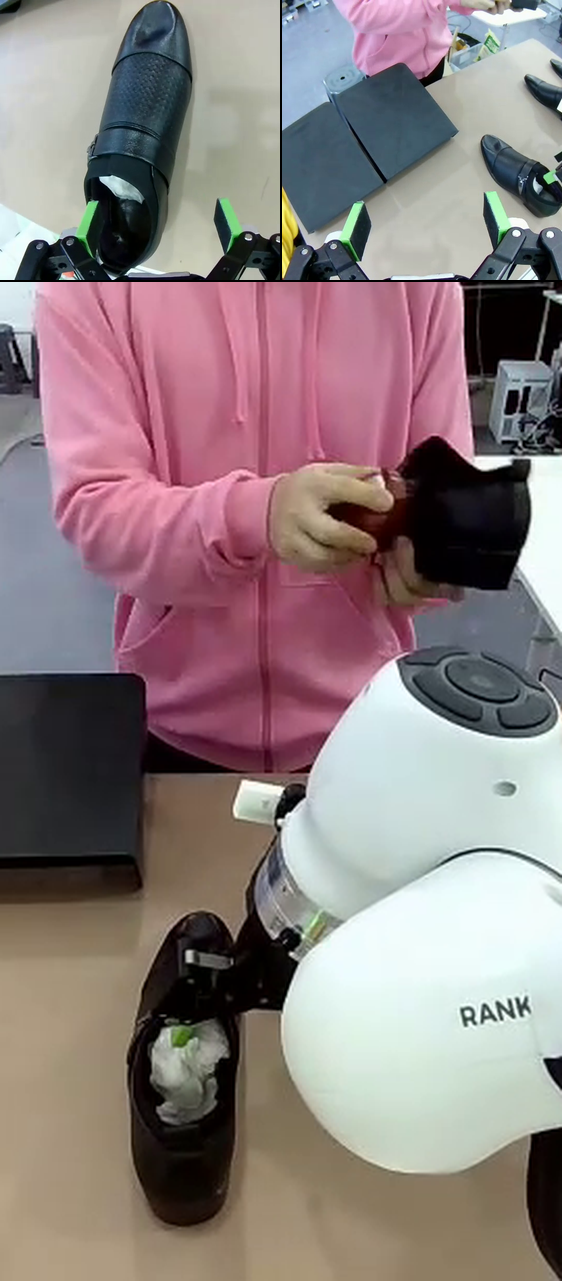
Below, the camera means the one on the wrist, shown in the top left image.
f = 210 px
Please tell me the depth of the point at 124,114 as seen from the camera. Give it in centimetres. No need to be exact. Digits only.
17
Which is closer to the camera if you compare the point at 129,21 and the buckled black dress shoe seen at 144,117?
buckled black dress shoe seen at 144,117
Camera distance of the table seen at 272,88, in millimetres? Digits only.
185
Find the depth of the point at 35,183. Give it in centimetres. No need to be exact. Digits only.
33
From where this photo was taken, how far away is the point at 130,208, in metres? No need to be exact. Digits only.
0.17
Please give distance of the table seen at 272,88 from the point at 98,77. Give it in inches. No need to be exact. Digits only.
8
